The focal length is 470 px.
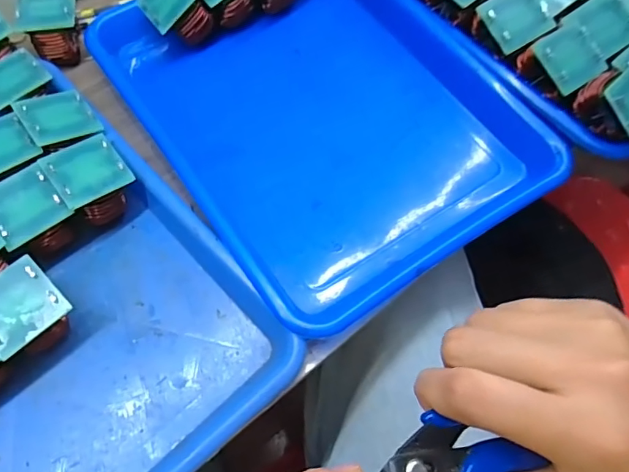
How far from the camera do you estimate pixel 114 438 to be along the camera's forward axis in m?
0.276

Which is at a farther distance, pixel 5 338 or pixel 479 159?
pixel 479 159

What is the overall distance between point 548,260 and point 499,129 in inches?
8.12

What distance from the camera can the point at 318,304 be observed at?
0.314 m

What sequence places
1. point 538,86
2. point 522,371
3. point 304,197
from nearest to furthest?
point 522,371 → point 304,197 → point 538,86

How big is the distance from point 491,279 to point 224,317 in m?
0.328

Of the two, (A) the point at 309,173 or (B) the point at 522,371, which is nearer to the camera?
(B) the point at 522,371

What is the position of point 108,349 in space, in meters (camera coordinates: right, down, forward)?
(-0.137, 0.076, 0.298)

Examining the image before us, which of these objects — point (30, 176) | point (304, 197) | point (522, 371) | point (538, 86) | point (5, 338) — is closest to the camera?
point (522, 371)

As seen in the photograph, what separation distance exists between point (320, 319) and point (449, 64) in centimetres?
23.9

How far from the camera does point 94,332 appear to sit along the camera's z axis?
0.997 ft

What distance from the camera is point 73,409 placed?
11.06 inches

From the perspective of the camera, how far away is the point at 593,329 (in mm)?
173

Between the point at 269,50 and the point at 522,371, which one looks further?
the point at 269,50

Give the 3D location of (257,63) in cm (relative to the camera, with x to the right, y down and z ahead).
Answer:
(-5.1, -15.0, 41.4)

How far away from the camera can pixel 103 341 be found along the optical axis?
0.987ft

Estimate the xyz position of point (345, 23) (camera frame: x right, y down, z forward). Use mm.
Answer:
(25, -187, 429)

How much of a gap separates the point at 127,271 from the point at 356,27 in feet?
0.937

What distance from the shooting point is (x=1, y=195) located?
29.0 centimetres

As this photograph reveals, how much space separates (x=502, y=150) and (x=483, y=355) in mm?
254

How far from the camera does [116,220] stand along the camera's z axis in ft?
1.110

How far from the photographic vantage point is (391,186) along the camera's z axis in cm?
37.1

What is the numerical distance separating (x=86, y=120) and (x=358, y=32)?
0.241 m
